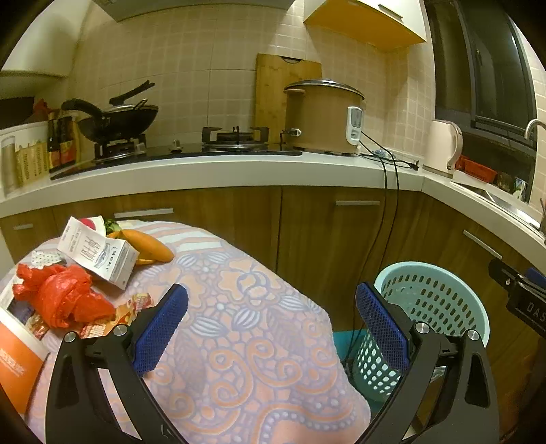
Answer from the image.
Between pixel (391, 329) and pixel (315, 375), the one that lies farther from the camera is pixel (315, 375).
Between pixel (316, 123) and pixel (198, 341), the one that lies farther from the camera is pixel (316, 123).
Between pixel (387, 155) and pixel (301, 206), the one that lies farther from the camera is pixel (387, 155).
